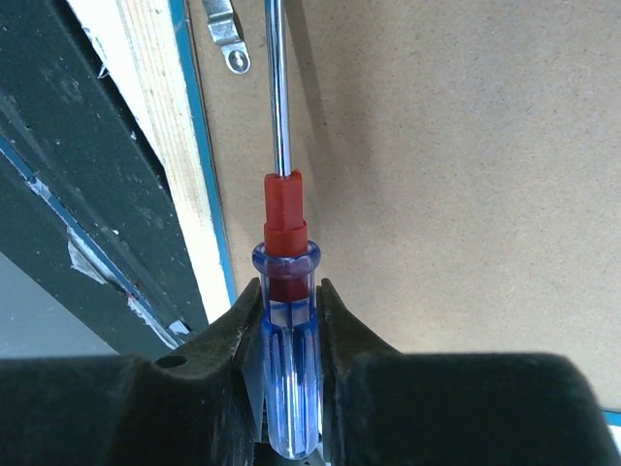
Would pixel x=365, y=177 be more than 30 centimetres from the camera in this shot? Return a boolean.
False
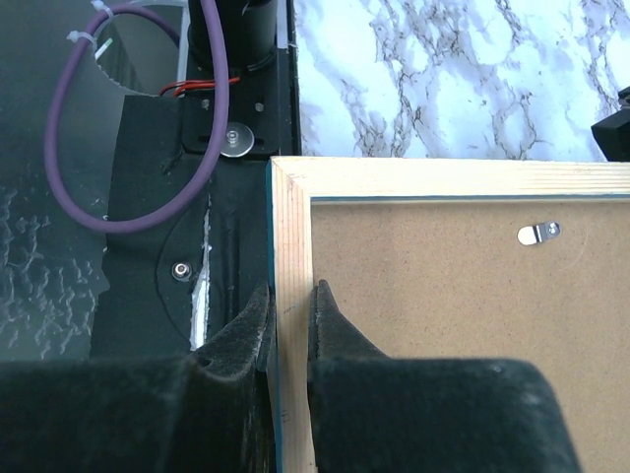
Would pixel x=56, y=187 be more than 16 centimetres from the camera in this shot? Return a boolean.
True
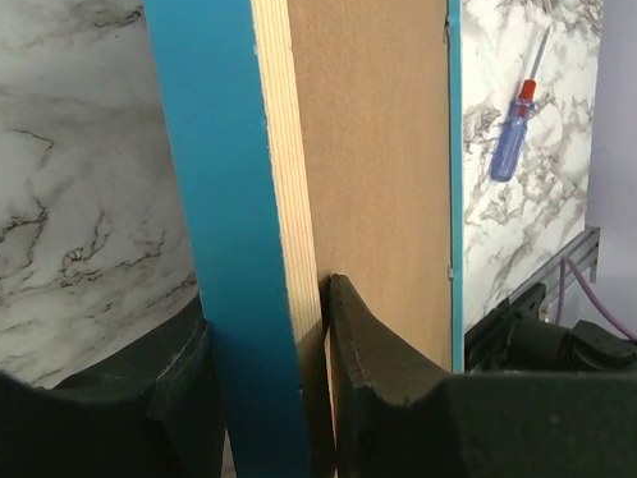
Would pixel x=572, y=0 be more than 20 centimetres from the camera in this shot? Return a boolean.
True
